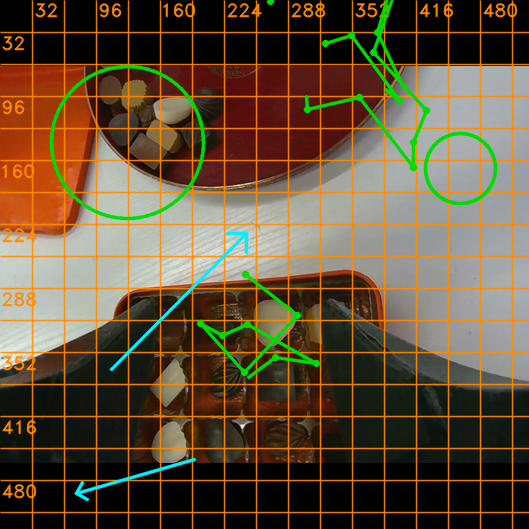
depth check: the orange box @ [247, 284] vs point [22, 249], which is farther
point [22, 249]
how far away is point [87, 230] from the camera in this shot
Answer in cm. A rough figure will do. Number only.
34
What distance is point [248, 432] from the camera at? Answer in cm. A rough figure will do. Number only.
25
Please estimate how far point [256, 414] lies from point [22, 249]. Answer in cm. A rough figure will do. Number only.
29
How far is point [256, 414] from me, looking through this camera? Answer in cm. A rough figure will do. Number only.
25
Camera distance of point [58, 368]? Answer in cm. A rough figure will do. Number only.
7
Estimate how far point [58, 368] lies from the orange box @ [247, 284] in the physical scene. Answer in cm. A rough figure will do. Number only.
17
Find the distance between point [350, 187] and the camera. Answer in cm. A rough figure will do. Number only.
29
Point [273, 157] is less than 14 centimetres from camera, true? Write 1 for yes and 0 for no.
0
